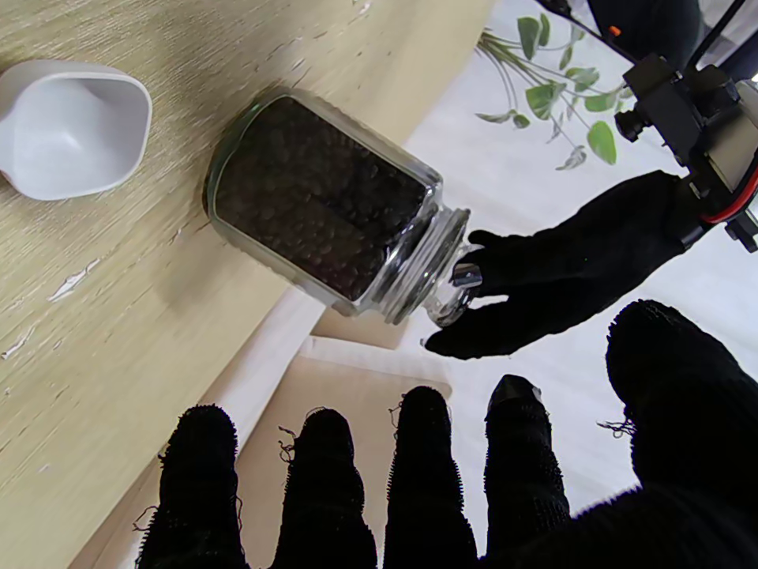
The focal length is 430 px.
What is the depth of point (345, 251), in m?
0.254
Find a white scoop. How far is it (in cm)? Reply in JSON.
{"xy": [45, 127], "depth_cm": 13.2}
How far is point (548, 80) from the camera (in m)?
0.999
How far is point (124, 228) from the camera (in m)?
0.216
